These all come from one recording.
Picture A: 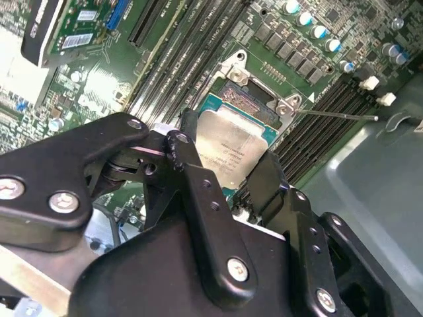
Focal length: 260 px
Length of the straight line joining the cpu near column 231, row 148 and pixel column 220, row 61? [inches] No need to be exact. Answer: about 3 in
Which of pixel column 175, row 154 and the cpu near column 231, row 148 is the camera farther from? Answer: the cpu near column 231, row 148
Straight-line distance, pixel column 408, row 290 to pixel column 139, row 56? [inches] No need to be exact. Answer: about 9 in
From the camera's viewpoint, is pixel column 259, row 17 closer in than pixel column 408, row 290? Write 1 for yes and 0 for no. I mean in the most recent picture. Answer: 0
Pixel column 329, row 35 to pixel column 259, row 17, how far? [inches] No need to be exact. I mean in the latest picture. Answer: about 2 in
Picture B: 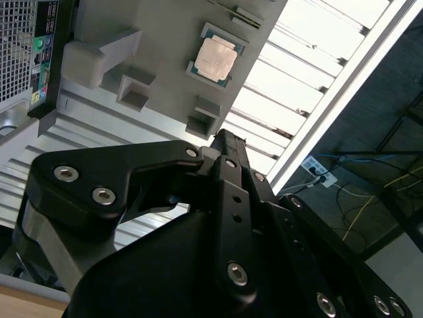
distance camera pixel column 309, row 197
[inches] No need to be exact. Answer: about 58 in
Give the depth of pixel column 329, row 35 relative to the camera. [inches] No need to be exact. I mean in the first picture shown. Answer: about 7 in
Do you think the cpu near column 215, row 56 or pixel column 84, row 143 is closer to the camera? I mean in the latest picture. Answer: the cpu near column 215, row 56
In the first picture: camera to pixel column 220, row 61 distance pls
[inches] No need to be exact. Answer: about 8 in
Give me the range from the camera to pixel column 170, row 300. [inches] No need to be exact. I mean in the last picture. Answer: about 2 in
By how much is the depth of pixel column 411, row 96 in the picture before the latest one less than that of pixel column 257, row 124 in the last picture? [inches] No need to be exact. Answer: 7 in
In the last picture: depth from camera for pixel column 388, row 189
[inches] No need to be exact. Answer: about 56 in
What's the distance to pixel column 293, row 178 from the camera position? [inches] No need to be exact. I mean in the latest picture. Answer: about 56 in
